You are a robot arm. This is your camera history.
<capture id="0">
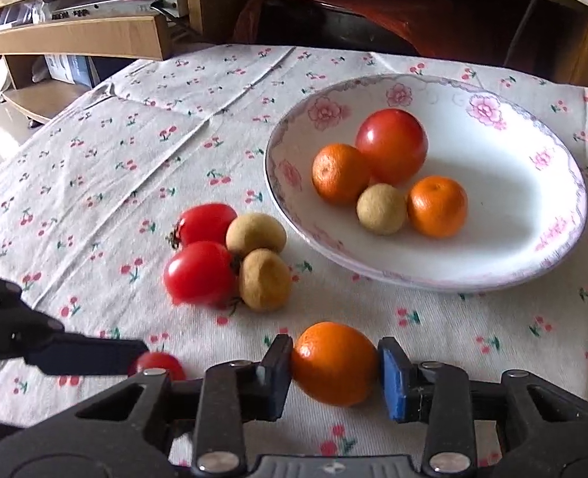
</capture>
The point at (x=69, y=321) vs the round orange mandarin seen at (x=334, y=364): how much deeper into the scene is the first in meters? 0.064 m
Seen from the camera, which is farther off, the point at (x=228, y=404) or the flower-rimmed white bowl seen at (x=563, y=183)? The flower-rimmed white bowl seen at (x=563, y=183)
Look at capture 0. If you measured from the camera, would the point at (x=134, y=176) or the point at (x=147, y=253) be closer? The point at (x=147, y=253)
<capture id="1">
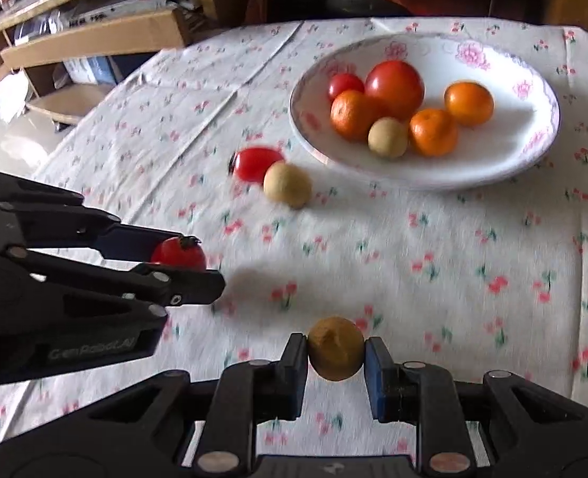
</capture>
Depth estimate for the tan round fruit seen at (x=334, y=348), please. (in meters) 0.134 m
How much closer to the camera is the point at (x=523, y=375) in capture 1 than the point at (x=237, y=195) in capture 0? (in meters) 0.090 m
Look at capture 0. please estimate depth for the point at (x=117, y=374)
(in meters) 0.154 m
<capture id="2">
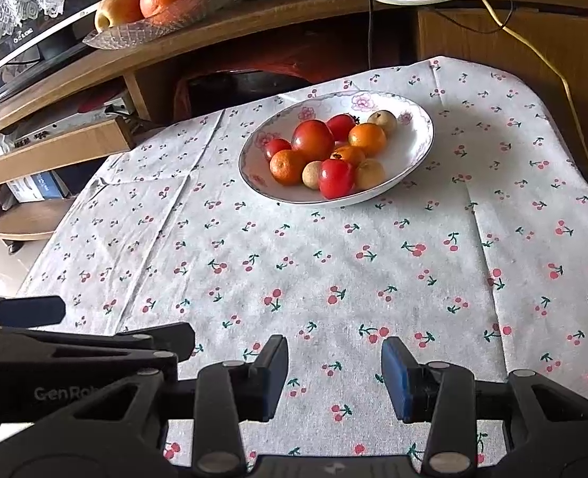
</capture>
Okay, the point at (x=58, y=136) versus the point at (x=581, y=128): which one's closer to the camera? The point at (x=581, y=128)
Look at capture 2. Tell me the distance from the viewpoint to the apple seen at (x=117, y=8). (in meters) 0.424 m
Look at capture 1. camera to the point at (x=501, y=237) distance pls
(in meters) 0.197 m
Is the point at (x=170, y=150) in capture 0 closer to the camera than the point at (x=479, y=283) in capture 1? No
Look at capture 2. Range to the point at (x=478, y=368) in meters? 0.205 m
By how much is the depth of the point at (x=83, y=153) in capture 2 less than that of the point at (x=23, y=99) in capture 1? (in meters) 0.313 m
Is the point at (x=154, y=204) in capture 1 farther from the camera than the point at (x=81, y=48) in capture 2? No
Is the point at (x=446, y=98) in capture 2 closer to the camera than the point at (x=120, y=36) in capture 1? Yes
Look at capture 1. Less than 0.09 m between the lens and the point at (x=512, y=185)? No
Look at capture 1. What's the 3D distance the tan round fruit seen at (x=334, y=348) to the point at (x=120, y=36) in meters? 0.547 m
